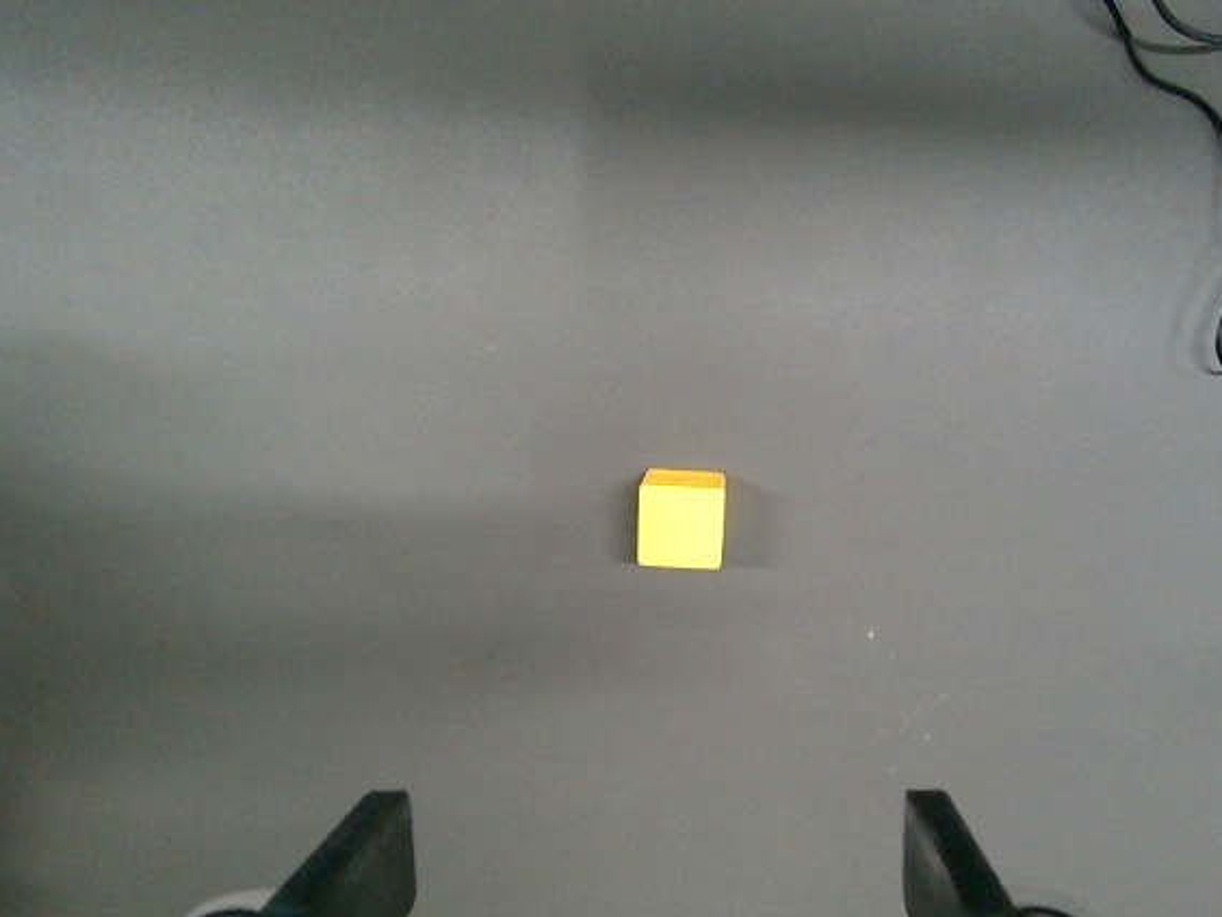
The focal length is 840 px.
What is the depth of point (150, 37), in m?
0.486
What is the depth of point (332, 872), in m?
0.122
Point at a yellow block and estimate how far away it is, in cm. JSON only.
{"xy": [679, 499], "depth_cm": 49.4}
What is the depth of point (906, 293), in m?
0.515
